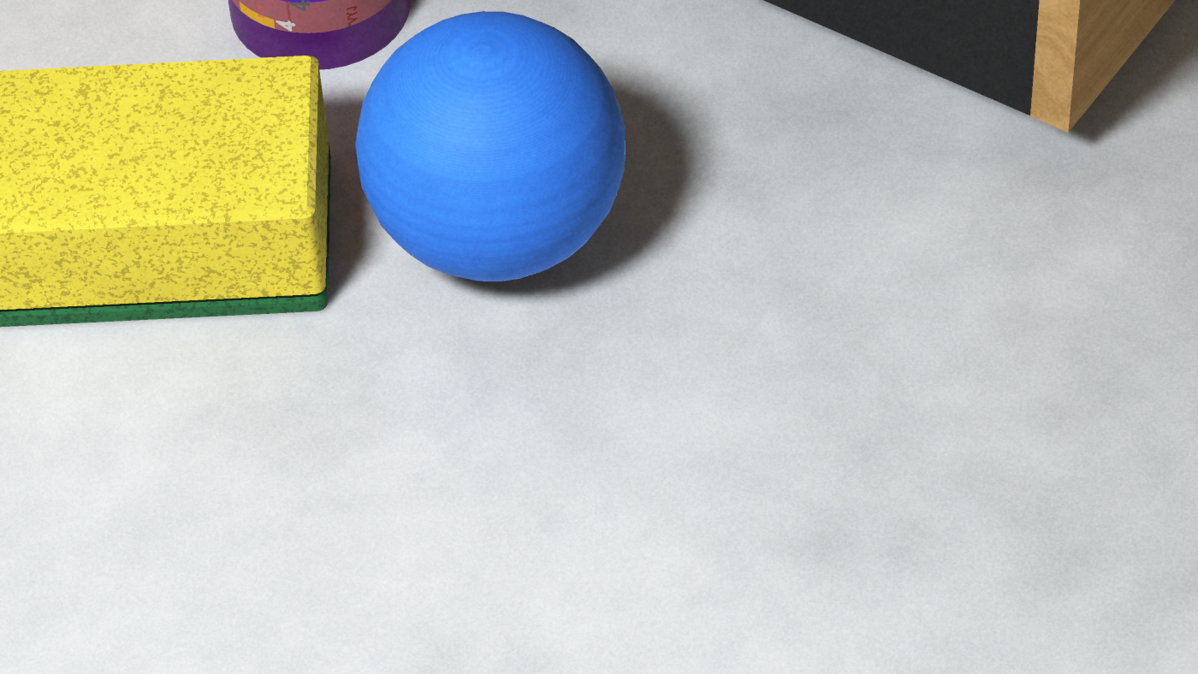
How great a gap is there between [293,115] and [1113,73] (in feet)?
0.756

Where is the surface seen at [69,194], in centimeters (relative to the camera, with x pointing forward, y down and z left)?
(95.8, -3.8, 14.1)

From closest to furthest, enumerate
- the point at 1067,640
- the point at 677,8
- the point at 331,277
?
the point at 1067,640 < the point at 331,277 < the point at 677,8

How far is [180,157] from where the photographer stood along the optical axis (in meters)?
0.966

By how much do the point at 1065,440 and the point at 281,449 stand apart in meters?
0.206

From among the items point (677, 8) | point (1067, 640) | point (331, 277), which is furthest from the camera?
point (677, 8)

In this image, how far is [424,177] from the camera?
939 mm

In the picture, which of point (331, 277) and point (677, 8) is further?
point (677, 8)

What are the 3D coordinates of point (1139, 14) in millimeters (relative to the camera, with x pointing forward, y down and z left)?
(1008, -90, -151)

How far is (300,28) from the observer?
1031mm

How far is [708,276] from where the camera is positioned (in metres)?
0.985

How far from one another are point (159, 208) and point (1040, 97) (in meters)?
0.244

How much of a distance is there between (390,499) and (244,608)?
0.050 meters

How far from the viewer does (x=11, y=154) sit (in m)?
0.969

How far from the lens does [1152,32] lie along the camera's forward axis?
1.041 m

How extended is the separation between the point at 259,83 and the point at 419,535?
0.459ft

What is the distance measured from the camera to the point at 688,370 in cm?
96.3

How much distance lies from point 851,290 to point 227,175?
171mm

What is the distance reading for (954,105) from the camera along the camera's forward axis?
1025mm

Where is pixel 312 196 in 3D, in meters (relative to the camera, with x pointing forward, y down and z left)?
(0.957, -0.037, 0.076)

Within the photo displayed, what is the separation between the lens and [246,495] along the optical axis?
0.940 m

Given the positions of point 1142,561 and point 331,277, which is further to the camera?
point 331,277
